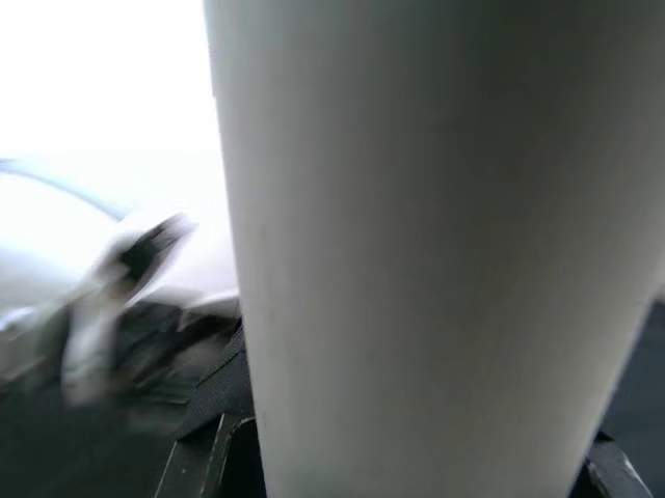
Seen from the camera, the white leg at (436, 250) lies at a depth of 4.4 cm.
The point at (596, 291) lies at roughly 4.8 cm from the camera.
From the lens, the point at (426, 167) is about 4.2 cm away.
